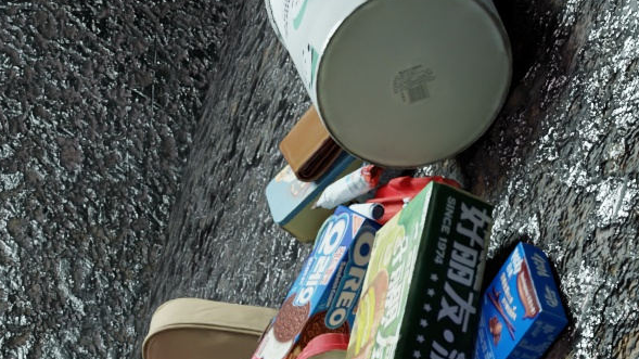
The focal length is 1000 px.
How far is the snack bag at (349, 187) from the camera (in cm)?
110.5
